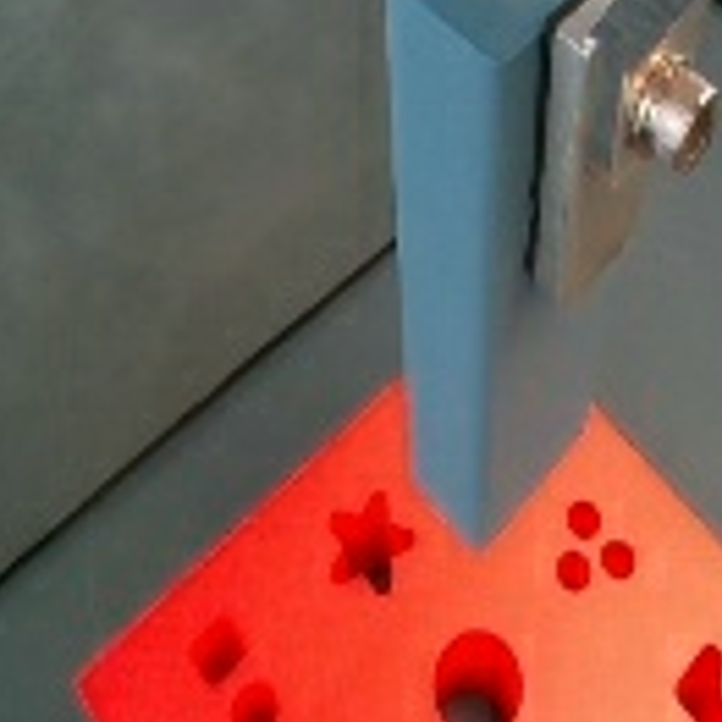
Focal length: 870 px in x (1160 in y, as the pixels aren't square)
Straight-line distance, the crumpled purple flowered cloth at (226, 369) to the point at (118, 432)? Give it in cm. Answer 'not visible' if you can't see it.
not visible
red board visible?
yes
